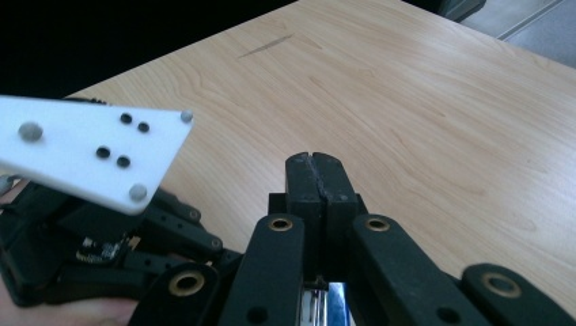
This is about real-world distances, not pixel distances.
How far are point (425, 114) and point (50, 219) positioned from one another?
314mm

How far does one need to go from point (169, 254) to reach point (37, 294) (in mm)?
62

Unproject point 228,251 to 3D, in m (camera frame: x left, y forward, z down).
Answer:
(0.036, 0.181, 0.055)

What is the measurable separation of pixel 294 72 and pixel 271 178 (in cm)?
15.6

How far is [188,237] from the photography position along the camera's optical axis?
0.168 metres

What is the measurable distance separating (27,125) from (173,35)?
0.640m

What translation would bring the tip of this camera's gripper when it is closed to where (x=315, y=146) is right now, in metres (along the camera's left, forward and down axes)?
(-0.019, 0.172, -0.023)

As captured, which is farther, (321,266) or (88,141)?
(88,141)

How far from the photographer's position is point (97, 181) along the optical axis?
0.316 feet

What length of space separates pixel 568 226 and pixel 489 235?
64mm

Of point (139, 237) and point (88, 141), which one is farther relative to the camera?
point (139, 237)

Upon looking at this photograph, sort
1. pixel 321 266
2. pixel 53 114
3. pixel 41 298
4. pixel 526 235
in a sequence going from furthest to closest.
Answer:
pixel 526 235 → pixel 41 298 → pixel 53 114 → pixel 321 266

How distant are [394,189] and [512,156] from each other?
122mm

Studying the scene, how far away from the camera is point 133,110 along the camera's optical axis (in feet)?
0.401

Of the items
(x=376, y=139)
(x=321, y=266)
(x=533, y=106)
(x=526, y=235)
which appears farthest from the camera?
(x=533, y=106)

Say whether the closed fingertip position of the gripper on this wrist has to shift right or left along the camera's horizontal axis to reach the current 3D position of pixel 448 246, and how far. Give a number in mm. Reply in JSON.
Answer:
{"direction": "right", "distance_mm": 112}

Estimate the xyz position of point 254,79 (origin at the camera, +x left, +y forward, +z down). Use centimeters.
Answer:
(3.8, 34.9, -9.8)

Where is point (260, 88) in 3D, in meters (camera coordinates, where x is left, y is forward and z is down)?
(0.031, 0.338, -0.084)

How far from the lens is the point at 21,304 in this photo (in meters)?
0.125

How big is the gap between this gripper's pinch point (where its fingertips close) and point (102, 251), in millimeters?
98

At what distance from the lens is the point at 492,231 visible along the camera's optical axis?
0.227 m

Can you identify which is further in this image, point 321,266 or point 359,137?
point 359,137

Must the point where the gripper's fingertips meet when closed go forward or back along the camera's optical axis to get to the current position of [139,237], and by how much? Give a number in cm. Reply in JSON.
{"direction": "forward", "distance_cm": 5.5}

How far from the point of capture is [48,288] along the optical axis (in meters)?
0.121

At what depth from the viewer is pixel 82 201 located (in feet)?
0.362

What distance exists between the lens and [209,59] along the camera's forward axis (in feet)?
1.235

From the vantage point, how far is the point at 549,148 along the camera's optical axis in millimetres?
276
